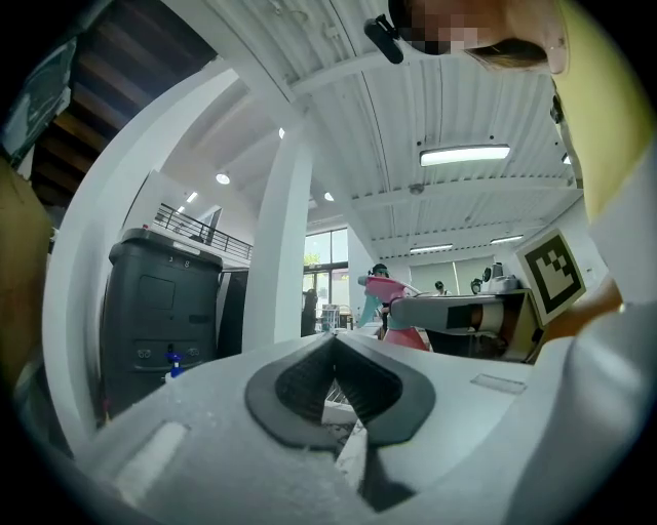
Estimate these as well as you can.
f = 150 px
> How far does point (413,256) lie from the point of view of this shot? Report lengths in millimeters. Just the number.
5342
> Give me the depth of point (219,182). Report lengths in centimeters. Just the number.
463.9
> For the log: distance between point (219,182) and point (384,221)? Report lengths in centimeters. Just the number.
582.4
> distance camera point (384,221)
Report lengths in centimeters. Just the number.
328.8
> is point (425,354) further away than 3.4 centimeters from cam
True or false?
true
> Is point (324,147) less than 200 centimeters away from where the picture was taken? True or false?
true
